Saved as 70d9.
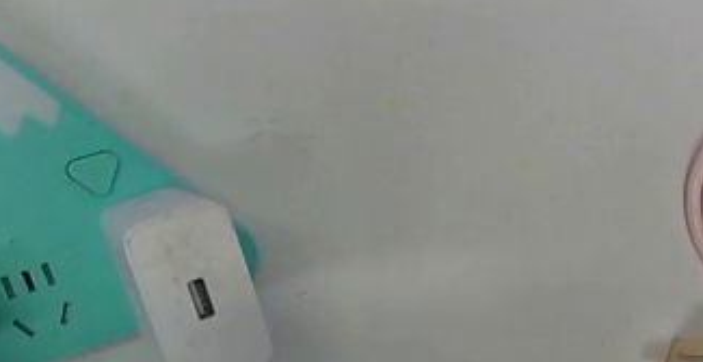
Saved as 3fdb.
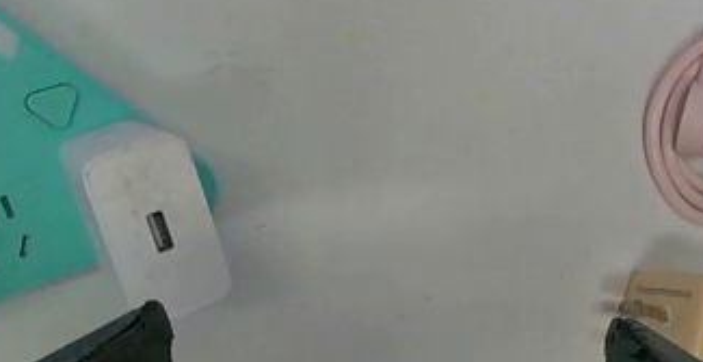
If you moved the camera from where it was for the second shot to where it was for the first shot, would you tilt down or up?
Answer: up
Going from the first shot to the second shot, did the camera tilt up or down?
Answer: down
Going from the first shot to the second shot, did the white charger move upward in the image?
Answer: yes
